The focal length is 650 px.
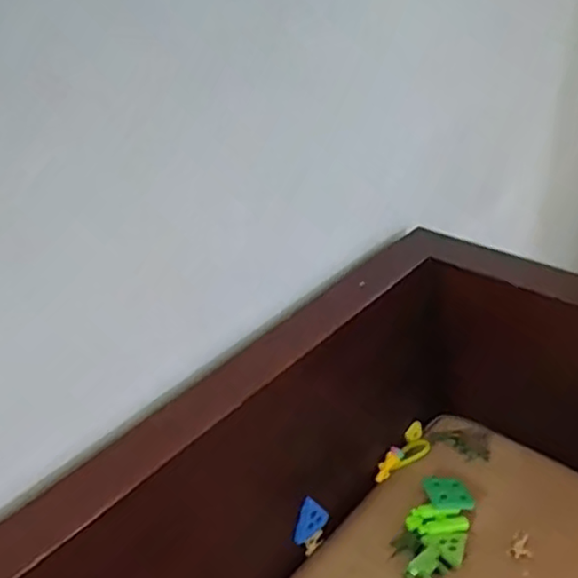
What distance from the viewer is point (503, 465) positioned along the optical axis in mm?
828

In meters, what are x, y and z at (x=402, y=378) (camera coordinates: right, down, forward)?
(0.152, 0.120, 0.862)

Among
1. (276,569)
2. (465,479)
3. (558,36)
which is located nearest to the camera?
(276,569)

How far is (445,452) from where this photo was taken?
2.812 ft

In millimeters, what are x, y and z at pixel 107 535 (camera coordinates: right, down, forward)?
(-153, 209, 552)

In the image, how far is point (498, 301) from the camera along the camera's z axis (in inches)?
33.90

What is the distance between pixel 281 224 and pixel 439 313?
241 mm

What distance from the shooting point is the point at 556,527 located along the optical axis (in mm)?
759

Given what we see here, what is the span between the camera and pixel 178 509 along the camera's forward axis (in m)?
0.61

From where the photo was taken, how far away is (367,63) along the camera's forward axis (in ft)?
2.66

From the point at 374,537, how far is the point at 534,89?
756 millimetres

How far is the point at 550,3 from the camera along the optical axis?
1.00 m

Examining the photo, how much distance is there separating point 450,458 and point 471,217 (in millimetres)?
439

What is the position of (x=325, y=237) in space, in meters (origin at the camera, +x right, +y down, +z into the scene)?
(0.050, -0.071, 0.888)

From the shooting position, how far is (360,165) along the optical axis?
0.88 m

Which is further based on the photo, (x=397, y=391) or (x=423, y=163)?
(x=423, y=163)

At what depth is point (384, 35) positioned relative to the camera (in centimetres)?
81.2

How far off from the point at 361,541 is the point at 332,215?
415mm

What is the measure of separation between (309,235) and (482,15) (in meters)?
0.41

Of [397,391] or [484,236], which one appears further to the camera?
[484,236]

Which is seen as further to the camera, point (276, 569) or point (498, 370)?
point (498, 370)

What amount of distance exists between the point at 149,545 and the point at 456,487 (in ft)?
1.30

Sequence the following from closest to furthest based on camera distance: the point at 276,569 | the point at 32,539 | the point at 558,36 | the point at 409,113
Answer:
1. the point at 32,539
2. the point at 276,569
3. the point at 409,113
4. the point at 558,36
